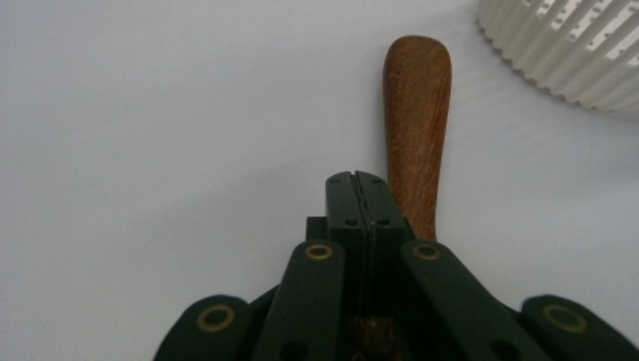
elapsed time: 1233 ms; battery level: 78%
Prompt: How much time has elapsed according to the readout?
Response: 1233 ms

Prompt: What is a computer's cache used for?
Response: A cache keeps frequently used data close at hand so it can be reached more quickly.

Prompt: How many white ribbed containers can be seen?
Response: Just one

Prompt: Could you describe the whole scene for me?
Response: A dark gripper with its jaws together reaches in from the bottom over a plain white surface. Beside and partly behind its tip lies a smooth brown wooden object that looks like a handle. Part of a white ribbed container with slots shows in the upper right corner.

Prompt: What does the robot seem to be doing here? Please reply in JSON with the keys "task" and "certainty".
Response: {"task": "positioning the gripper near a wooden object, possibly to pick it up", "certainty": "medium"}

Prompt: hey which is further back, the point at [226, 80] or the point at [540, 292]
Response: the point at [226, 80]

